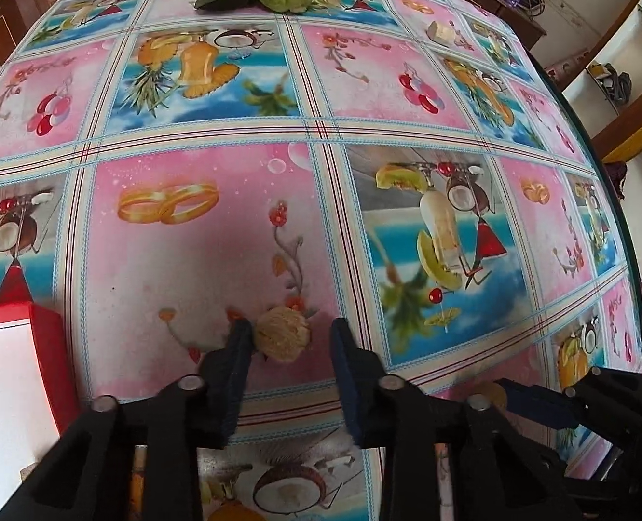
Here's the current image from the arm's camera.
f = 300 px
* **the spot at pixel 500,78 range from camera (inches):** 11.0
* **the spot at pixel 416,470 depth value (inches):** 2.0
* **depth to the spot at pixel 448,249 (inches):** 6.5
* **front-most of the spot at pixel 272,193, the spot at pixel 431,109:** spot at pixel 272,193
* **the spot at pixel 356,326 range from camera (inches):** 5.4
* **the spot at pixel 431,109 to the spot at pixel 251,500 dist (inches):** 10.9
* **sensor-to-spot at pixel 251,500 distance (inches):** 4.0
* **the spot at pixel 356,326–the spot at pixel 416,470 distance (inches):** 3.5
